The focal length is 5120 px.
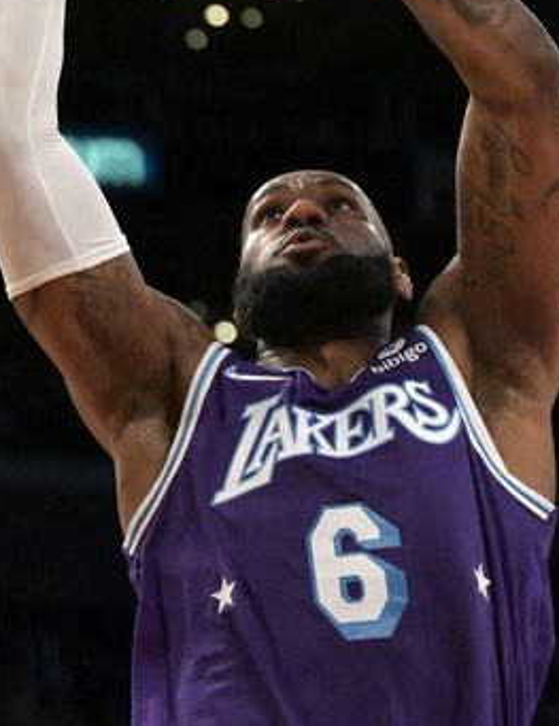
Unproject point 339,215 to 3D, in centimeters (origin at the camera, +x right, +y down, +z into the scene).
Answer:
(8, -20, 708)

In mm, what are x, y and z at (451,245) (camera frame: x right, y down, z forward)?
(1383, -948, 41182)

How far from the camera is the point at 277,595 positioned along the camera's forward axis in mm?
6493

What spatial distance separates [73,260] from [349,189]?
1.37 feet

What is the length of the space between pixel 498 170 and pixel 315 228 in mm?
263

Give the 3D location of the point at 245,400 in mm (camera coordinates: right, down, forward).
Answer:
(-46, 50, 6933)

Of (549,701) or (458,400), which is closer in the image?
(458,400)

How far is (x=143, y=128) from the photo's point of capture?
1565 inches

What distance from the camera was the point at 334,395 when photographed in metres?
6.90

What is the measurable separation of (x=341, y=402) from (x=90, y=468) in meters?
35.8

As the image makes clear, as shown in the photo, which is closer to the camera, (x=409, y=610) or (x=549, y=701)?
(x=409, y=610)

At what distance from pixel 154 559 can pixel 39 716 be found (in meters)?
26.7

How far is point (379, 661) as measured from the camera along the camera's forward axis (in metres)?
6.41

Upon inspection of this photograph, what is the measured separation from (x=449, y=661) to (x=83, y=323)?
2.76ft

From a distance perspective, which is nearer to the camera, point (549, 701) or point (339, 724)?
point (339, 724)

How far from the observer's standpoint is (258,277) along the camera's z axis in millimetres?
7066

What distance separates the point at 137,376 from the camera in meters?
7.04

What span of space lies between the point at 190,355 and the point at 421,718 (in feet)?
2.79

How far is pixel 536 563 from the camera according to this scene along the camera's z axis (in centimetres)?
684

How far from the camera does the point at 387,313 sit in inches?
284

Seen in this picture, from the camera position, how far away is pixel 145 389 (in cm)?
705
